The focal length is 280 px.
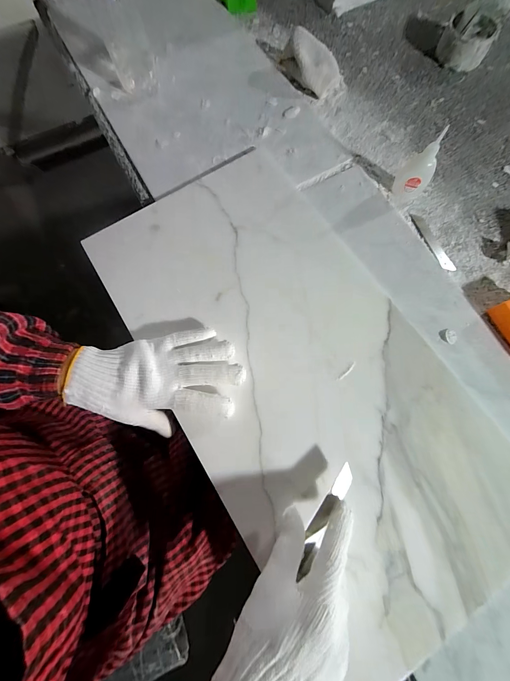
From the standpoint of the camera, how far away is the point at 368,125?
1.437 ft

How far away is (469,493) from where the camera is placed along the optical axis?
288 millimetres

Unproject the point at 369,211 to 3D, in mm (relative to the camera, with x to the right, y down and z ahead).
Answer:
(172, -190, 390)

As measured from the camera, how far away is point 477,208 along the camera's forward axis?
1.282ft

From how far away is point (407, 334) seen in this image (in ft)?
1.11

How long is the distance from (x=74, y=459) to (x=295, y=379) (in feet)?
0.88

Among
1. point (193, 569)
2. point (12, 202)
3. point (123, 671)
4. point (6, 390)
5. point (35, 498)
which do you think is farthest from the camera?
point (12, 202)

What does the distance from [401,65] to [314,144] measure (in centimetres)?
24.2

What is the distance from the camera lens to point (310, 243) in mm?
379

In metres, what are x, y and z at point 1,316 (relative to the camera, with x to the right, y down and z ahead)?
(-0.242, -0.024, 0.283)

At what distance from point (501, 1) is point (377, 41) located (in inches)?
10.90

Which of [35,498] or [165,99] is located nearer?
[35,498]

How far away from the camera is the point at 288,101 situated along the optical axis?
44.3cm

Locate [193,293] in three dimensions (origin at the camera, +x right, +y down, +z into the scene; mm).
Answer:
(-78, -63, 371)

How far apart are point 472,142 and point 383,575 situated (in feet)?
2.04

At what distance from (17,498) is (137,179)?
1.417ft

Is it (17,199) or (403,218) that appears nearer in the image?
(403,218)

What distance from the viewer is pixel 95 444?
1.182 ft

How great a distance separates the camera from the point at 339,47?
475mm

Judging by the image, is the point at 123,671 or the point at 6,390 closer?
the point at 6,390

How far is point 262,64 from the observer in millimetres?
471

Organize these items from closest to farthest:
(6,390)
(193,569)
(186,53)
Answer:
1. (6,390)
2. (193,569)
3. (186,53)

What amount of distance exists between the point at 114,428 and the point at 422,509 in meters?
0.41
